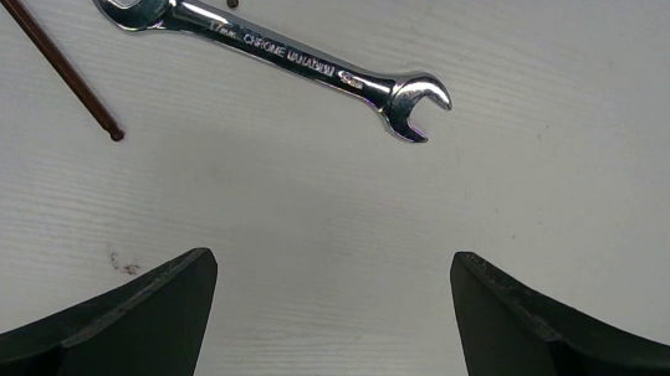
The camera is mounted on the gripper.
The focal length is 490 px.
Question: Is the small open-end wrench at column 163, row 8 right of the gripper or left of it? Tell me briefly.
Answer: Easy: left.

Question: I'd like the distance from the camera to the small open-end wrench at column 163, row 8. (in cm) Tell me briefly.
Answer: The small open-end wrench at column 163, row 8 sits about 21.7 centimeters away.

